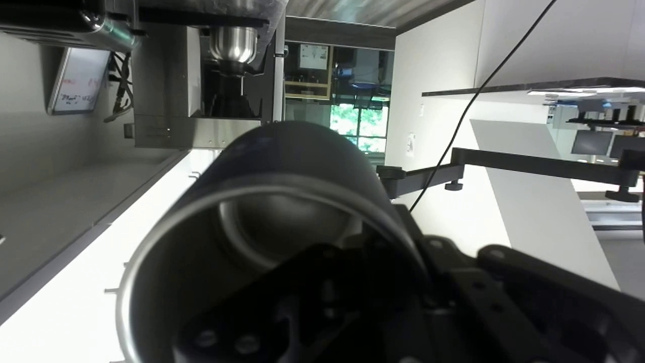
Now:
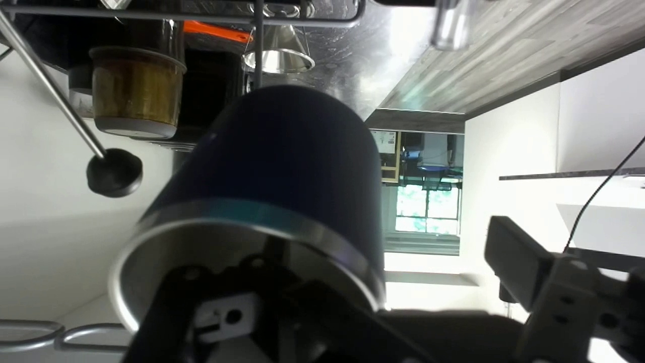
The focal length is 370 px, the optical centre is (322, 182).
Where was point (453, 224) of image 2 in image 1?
[383, 142]
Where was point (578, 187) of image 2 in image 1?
[491, 104]
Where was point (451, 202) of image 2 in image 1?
[382, 121]
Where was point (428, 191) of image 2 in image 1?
[360, 110]
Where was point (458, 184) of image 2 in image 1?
[388, 103]
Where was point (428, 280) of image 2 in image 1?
hidden
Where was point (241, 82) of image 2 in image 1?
out of view
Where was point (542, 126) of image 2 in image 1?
[466, 43]
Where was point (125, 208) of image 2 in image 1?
out of view
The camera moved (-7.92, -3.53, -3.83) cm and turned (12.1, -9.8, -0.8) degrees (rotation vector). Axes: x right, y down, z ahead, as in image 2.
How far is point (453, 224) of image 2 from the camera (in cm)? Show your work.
In image 1: (383, 142)
Lens distortion: small
Without the rotation = (383, 142) rotated by (-12.1, 9.8, 0.8) degrees = (451, 222)
Shift in x = 451 - 453 = -2 px, too small to triangulate
Estimated depth ≈ 518.3 cm
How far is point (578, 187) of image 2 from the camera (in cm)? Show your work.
In image 1: (491, 104)
Lens distortion: small
Without the rotation = (491, 104) rotated by (-12.1, 9.8, 0.8) degrees = (571, 183)
Shift in x = 571 - 578 = -7 px, too small to triangulate
Estimated depth ≈ 292.5 cm
